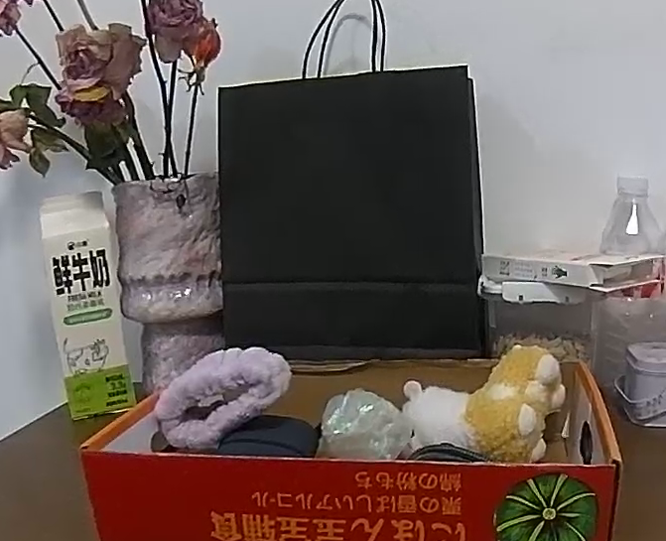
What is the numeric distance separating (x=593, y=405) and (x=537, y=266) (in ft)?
0.64

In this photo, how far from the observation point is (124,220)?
2.451 feet

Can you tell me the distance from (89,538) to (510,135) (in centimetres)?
56.1

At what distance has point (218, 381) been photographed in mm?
517

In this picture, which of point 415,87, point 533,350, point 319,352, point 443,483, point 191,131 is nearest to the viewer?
point 443,483

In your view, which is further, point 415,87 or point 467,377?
point 415,87

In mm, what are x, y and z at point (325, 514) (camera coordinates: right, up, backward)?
(-5, -139, -405)

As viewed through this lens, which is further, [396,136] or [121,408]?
[121,408]

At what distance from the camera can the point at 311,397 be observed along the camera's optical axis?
25.12 inches

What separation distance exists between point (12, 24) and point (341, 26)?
0.35 m

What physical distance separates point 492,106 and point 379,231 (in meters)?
0.20

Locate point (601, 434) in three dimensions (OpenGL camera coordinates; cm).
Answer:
(16.7, -9.7, -42.8)

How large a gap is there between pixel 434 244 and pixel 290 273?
0.14 m

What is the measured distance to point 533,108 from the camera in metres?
0.74

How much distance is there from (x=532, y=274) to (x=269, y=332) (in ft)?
0.86

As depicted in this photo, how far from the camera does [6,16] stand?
694mm

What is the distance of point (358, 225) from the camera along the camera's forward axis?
2.285 ft

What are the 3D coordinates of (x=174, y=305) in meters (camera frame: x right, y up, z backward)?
(-0.162, -0.033, -0.742)

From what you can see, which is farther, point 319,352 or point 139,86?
point 139,86

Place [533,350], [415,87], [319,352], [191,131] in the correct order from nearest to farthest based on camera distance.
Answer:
[533,350] → [415,87] → [319,352] → [191,131]

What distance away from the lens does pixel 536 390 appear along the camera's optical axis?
1.743 feet

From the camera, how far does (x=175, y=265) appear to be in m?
0.74

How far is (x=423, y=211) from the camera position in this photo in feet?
2.21
